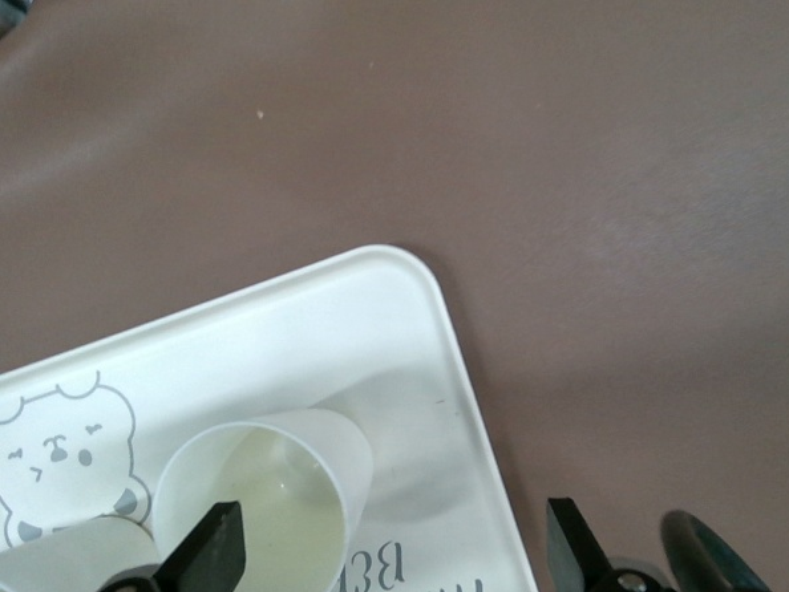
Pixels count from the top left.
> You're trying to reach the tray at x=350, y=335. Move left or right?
left
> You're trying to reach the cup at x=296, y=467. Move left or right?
left
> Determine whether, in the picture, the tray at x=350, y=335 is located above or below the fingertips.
above
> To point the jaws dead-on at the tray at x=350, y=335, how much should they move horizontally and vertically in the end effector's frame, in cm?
left 2.8 cm, up 4.0 cm
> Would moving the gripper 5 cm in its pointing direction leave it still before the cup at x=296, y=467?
yep
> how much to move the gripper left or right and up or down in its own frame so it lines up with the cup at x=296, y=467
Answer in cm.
left 5.7 cm, down 2.9 cm
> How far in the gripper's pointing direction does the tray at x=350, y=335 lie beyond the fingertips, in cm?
approximately 10.7 cm
